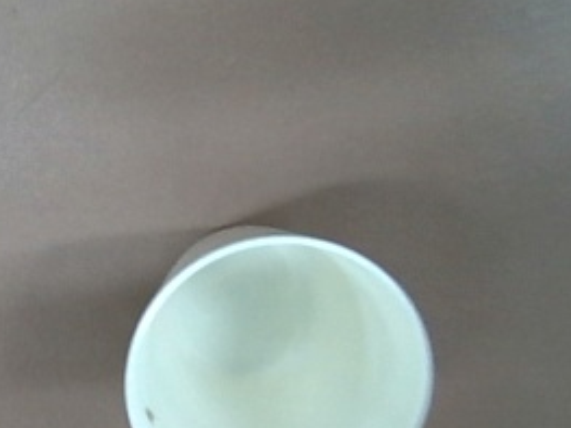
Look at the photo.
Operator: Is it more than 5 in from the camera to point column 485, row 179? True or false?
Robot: true
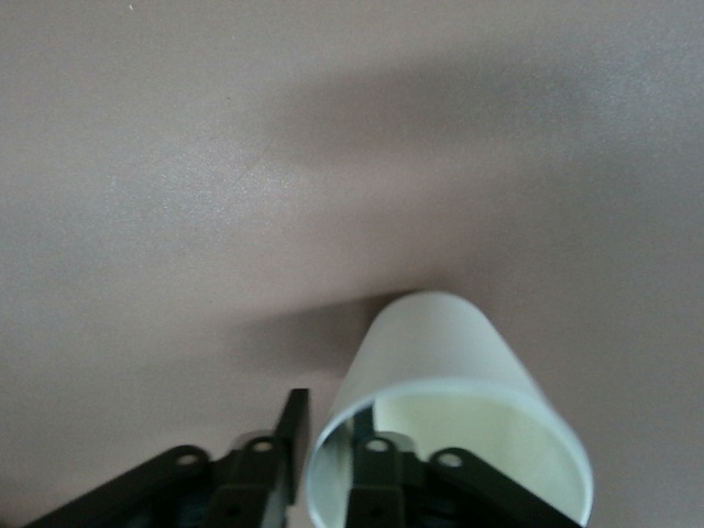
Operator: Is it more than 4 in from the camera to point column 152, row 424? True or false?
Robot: true
